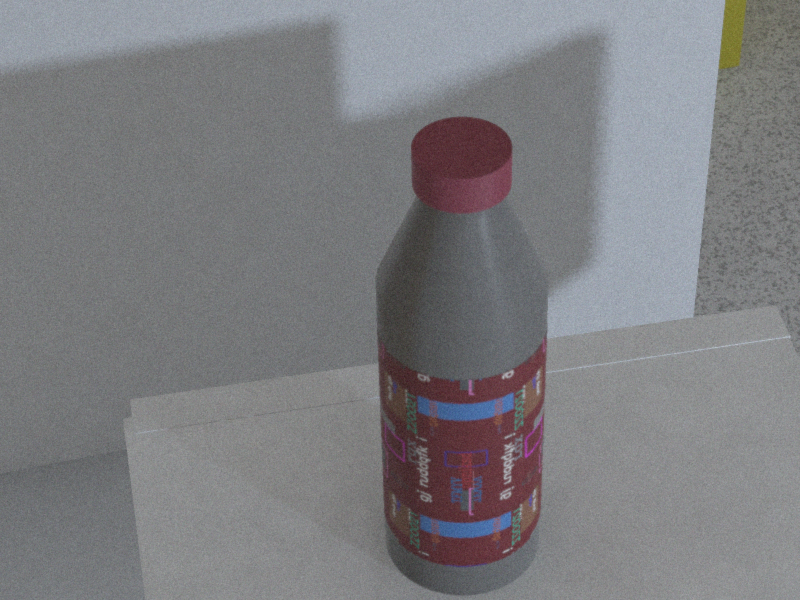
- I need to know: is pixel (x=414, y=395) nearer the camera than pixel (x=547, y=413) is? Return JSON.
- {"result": true}
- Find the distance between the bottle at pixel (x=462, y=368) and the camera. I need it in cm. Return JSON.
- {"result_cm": 63.4}
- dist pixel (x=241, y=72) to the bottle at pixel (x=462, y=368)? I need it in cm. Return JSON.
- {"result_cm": 40.6}
